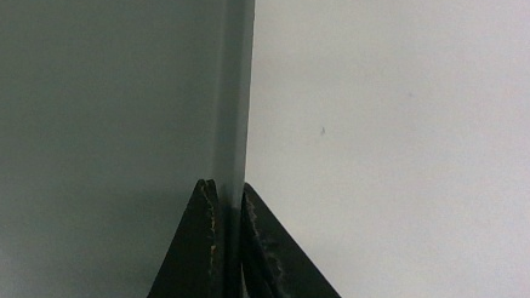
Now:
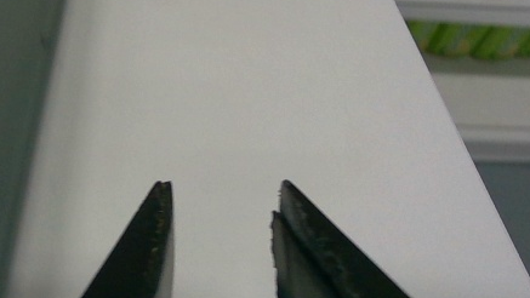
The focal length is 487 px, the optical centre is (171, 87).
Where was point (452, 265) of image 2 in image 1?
[485, 17]
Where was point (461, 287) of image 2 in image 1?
[489, 29]
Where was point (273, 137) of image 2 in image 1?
out of view
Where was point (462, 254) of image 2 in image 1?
[494, 11]
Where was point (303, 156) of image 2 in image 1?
out of view
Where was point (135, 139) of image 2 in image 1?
out of view
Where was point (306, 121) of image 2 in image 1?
out of view
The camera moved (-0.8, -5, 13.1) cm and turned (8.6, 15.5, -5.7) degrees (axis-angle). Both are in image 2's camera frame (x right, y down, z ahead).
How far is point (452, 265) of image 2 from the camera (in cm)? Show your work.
Match in image 1: (485, 17)
Lens distortion: small
Corrected for the turn = (485, 17) rotated by (-8.6, -15.5, 5.7) degrees = (323, 116)
Disparity in y = 116 − 265 = -149 px
Pixels from centre = 116 − 87 = 29 px
Depth = (focal length × move down − pixels from centre × move ahead) ÷ disparity = (487 × (-5) − 29 × 13.1) ÷ (-149) = (-2435 − 379.9) ÷ (-149) = -2814.9 ÷ (-149) = 18.9 cm
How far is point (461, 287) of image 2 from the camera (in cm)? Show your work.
Match in image 1: (489, 29)
Lens distortion: small
Corrected for the turn = (489, 29) rotated by (-8.6, -15.5, 5.7) degrees = (326, 127)
Disparity in y = 127 − 287 = -160 px
Pixels from centre = 127 − 87 = 40 px
Depth = (focal length × move down − pixels from centre × move ahead) ÷ disparity = (487 × (-5) − 40 × 13.1) ÷ (-160) = (-2435 − 524) ÷ (-160) = -2959 ÷ (-160) = 18.5 cm
